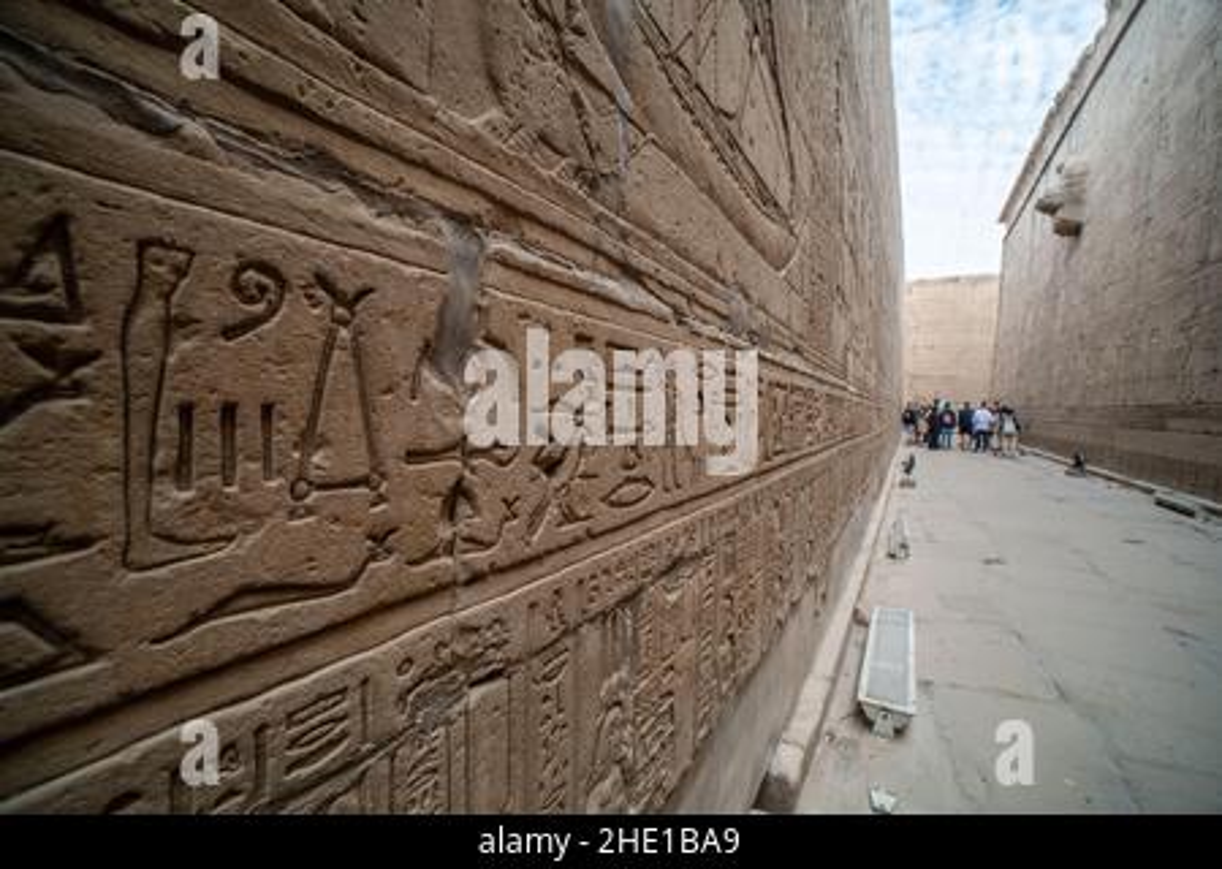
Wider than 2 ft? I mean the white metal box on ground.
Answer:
no
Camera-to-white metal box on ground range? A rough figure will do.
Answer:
16 ft
